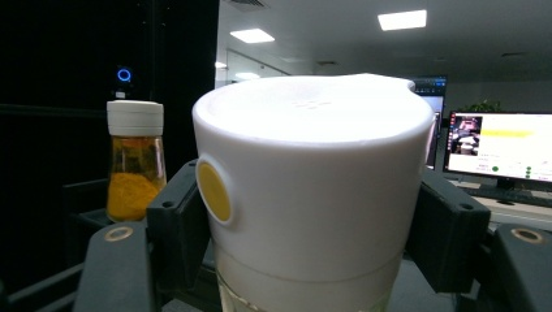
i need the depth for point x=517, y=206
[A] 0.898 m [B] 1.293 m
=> [B] 1.293 m
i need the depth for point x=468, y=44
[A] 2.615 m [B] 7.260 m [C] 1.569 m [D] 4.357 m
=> [D] 4.357 m
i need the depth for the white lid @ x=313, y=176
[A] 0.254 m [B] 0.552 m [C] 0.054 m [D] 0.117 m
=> [C] 0.054 m
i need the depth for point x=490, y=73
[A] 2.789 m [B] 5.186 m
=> [B] 5.186 m
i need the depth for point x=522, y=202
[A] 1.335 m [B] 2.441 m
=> [A] 1.335 m
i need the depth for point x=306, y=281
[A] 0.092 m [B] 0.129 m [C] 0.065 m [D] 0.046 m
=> [C] 0.065 m
